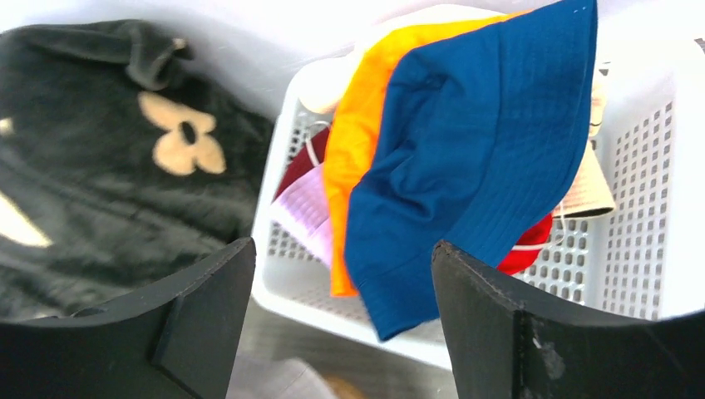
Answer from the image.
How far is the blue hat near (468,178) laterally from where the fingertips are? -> Right: 3.8 in.
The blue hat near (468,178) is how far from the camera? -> 10.9 in.
